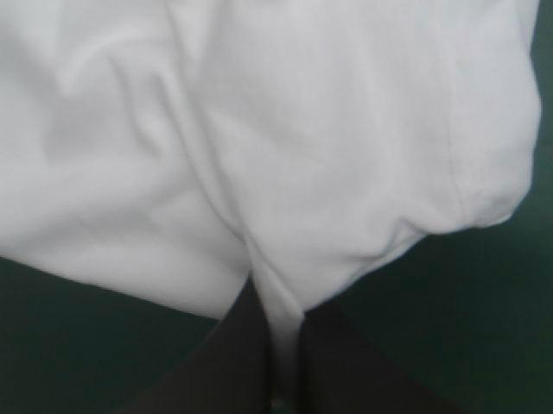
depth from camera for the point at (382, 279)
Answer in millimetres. ~142 mm
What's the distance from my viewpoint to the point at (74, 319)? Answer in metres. ~0.186 m
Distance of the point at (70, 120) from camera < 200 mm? yes
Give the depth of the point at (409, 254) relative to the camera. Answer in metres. ~0.138 m
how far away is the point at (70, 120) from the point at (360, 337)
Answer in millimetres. ~124 mm
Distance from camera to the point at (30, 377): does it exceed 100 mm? yes
